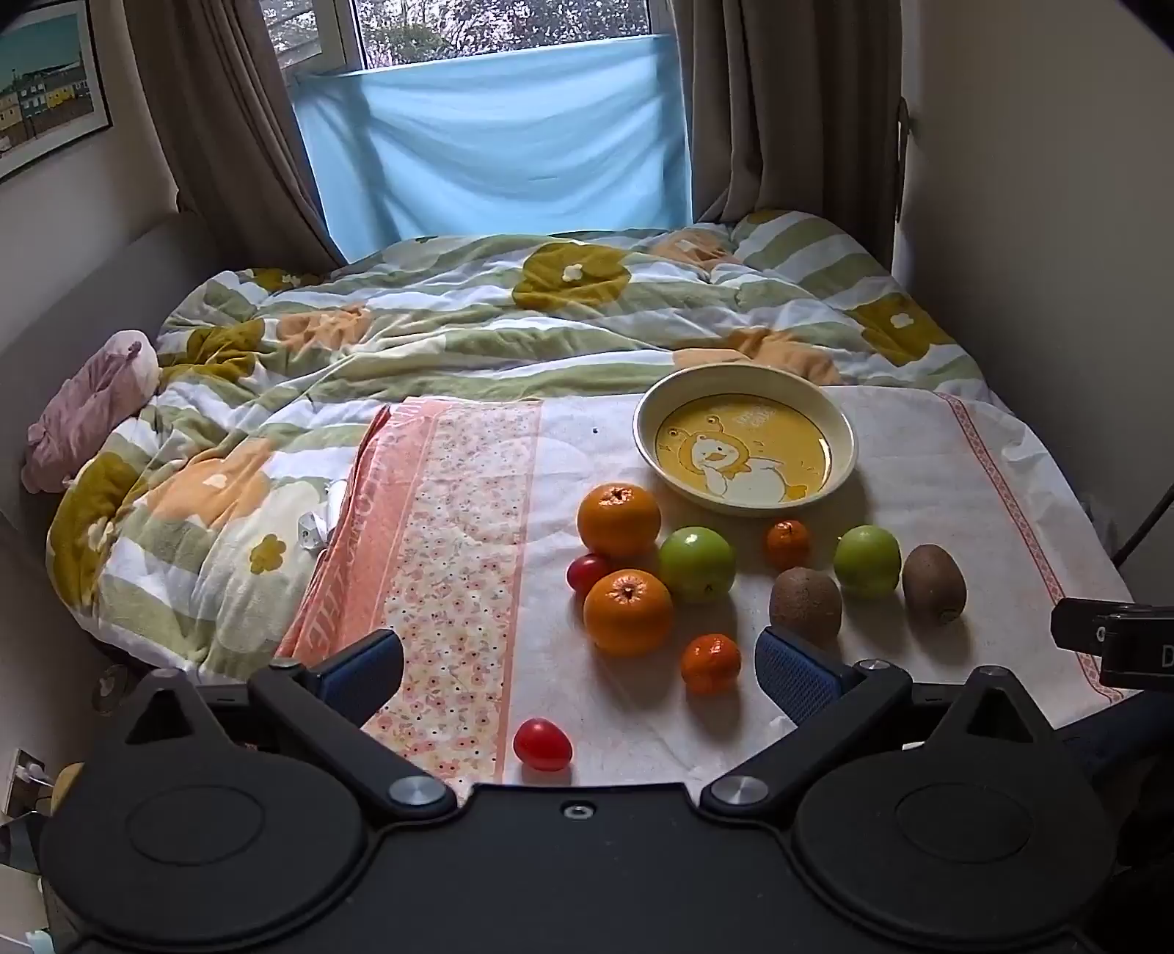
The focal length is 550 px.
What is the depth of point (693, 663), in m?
0.328
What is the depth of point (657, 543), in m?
0.428
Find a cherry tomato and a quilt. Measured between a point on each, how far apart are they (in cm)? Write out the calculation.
Cherry tomato: pixel (588, 573), depth ~ 38.7 cm
Quilt: pixel (412, 316), depth ~ 110.3 cm
Gap across the image ~ 59.3 cm
Depth gap = 110.3 - 38.7 = 71.6 cm
Straight-line distance = sqrt(gap across the image**2 + depth gap**2) = sqrt(59.3**2 + 71.6**2) = 93.0 cm
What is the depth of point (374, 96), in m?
1.221
